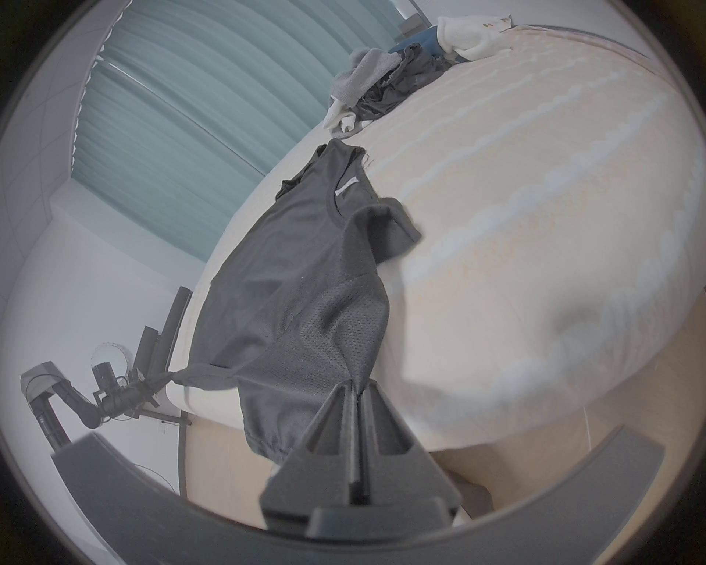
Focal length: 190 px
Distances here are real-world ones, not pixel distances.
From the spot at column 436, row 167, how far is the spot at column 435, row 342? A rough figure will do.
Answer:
About 6 in apart.
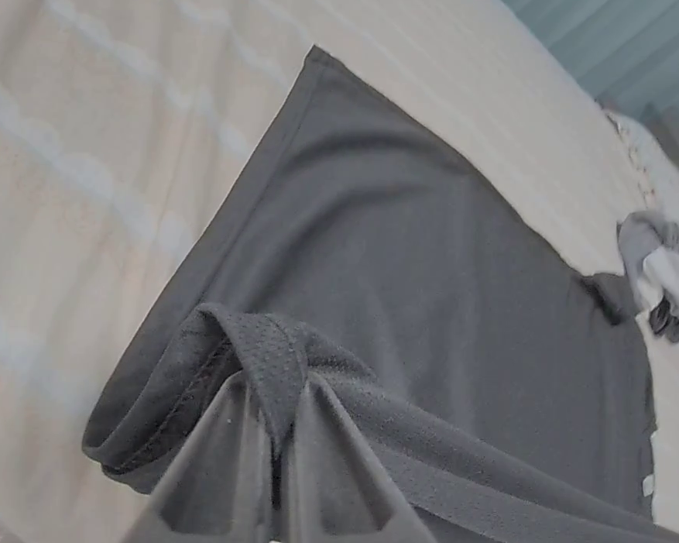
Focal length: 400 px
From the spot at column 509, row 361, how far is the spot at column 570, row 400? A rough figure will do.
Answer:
About 4 in apart.
